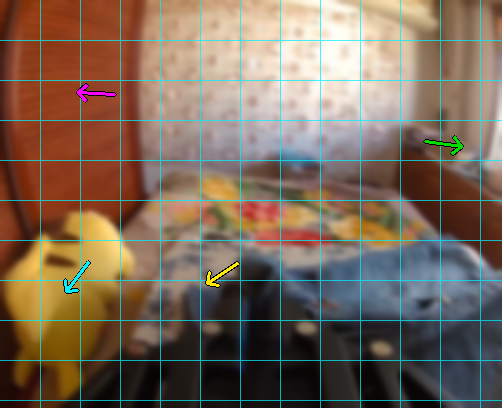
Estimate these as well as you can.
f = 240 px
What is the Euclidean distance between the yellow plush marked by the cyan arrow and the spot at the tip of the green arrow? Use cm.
Taking depth into account, the yellow plush marked by the cyan arrow and the spot at the tip of the green arrow are 232.4 cm apart.
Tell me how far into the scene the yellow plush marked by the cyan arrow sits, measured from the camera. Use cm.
Looking through the camera, the yellow plush marked by the cyan arrow is about 35.6 cm away.
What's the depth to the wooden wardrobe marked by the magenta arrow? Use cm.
In this image, the depth of the wooden wardrobe marked by the magenta arrow is roughly 55.7 cm.
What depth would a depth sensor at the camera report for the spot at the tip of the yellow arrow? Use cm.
Along the camera's viewing axis, the spot at the tip of the yellow arrow is 31.1 cm out.
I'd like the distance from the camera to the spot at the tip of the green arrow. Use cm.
The z-distance from the camera to the spot at the tip of the green arrow is 132.9 cm.
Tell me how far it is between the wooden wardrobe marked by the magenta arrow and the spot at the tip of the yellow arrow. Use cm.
Between the wooden wardrobe marked by the magenta arrow and the spot at the tip of the yellow arrow, the distance is 70.8 cm.
